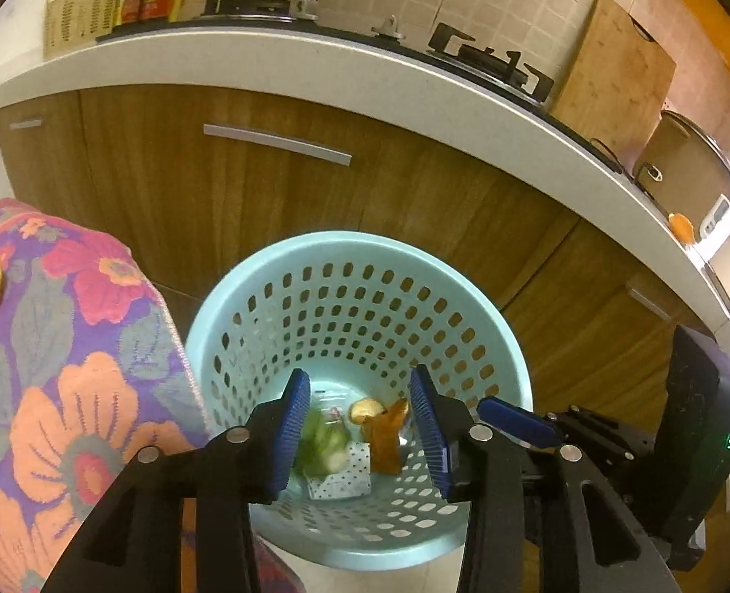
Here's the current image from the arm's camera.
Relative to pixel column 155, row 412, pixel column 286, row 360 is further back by 27.0 cm.
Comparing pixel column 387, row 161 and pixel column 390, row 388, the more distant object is pixel column 390, row 388.
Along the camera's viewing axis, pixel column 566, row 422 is 15.1 cm out.
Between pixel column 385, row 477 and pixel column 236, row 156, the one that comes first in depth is pixel column 236, row 156.
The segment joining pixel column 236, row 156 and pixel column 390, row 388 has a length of 34.2 cm.
